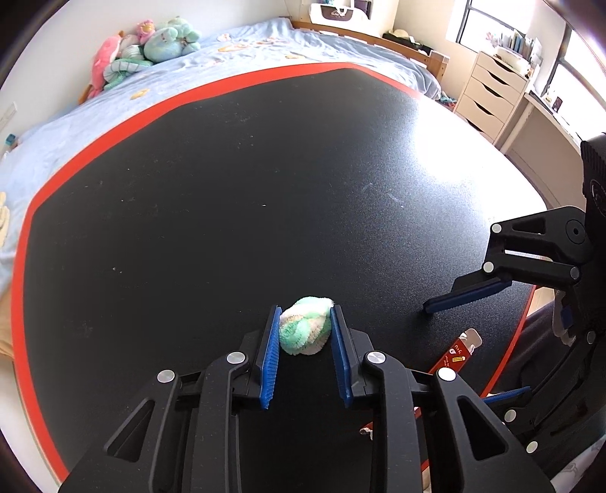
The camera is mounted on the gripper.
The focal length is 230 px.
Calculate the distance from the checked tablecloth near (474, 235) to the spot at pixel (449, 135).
Not in frame

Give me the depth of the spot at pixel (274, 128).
About 21.6 cm

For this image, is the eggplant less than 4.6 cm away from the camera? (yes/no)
Not visible

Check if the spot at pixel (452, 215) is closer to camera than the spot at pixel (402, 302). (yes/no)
No

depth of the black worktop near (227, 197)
About 16.8 cm

